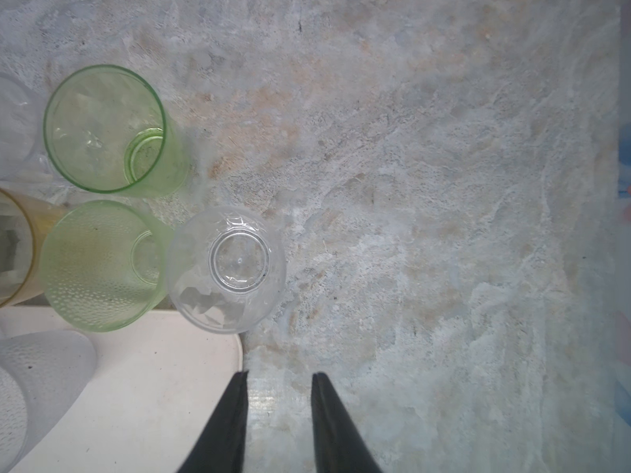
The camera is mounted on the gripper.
Along the camera's viewing axis, the spot at pixel <439, 419> is 263 mm out.
Along the camera's viewing axis, the spot at pixel <518, 156> is 279 mm out.
Along the camera's viewing axis, the spot at pixel <102, 352> is 210 mm out.
Along the camera's viewing axis, the spot at pixel <71, 401> is 169 mm out.
